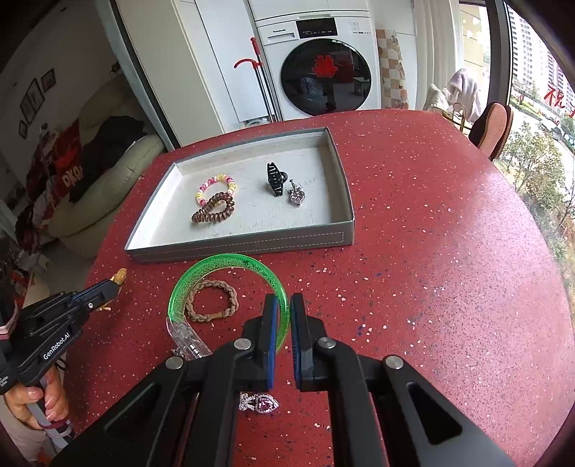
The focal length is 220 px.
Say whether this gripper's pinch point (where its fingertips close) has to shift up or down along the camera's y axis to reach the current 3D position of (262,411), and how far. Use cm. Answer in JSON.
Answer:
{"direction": "down", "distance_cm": 9.5}

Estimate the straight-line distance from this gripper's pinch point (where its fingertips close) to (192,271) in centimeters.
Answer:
6.0

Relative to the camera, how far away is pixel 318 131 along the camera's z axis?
317 millimetres

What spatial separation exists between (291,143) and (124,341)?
0.38 meters

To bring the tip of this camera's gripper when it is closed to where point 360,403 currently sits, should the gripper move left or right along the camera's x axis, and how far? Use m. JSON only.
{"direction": "right", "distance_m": 0.020}

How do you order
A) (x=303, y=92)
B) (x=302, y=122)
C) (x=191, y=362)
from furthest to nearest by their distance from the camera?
(x=303, y=92)
(x=302, y=122)
(x=191, y=362)

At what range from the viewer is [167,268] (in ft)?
0.85

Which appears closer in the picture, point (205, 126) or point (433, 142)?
point (433, 142)

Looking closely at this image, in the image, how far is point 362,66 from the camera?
0.83 m

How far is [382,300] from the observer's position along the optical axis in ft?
0.58

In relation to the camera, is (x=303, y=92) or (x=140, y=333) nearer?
(x=140, y=333)

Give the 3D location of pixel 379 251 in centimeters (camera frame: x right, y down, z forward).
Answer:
(9.8, 0.6, 20.6)

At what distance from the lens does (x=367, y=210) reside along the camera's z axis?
0.24 meters

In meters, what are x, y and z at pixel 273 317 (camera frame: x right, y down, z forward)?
(-0.003, 0.032, 0.094)

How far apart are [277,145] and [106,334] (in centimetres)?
39.5

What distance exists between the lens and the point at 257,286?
21.5 cm

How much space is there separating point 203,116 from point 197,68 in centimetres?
25.3

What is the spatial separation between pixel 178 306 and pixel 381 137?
39.4 centimetres

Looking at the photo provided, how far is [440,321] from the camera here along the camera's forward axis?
0.15m

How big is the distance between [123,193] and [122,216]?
1.918 feet

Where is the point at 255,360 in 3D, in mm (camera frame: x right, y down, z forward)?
(-9, 40, 70)

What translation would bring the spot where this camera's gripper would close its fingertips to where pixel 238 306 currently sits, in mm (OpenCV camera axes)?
(-42, 22, 74)

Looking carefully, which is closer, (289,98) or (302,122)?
(302,122)

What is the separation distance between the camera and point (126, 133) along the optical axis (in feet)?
3.04

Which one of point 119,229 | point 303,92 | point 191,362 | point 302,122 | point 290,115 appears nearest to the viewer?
point 191,362

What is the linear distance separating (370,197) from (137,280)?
330 mm

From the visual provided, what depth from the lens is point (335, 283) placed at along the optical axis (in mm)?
199
